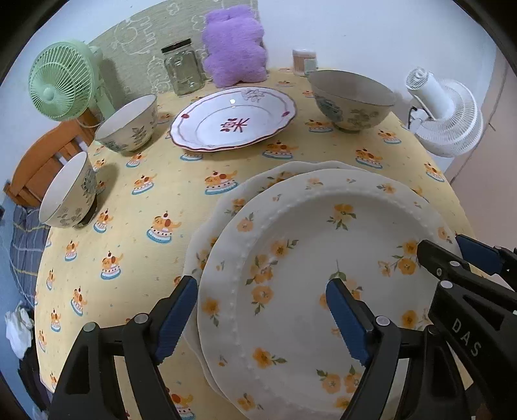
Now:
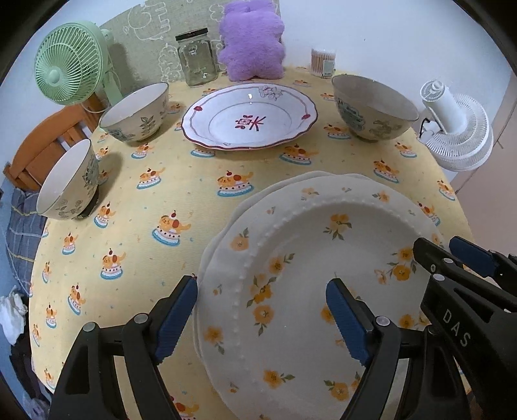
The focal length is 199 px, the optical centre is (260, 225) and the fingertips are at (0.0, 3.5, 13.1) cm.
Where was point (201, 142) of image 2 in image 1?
[187, 146]
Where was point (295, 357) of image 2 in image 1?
[290, 340]
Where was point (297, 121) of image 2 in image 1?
[277, 119]
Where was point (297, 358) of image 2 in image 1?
[292, 342]
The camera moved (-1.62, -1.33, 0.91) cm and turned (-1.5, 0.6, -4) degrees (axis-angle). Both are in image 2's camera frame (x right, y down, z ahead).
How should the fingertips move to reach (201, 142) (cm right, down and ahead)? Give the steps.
In image 1: (187, 146)
Lens distortion: too large to triangulate
Depth by eye: about 19.5 cm
Right of the camera: about -6.4 cm
Down from the camera: about -8.9 cm
Offset = (right, down, depth) - fingertips = (-6.4, -8.9, 19.5) - (0.0, 3.5, 13.1) = (-6.4, -12.4, 6.4) cm
Between the fingers? no
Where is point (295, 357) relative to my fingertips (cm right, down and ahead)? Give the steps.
In image 1: (290, 340)
Lens distortion: too large to triangulate
Depth by eye: about 11.6 cm
Right of the camera: about 2.5 cm
Down from the camera: about 9.3 cm
Offset = (right, down, depth) - fingertips = (2.5, 9.3, 11.6) - (0.0, 3.5, 13.1) = (2.5, 5.8, -1.5) cm
Between the fingers? no
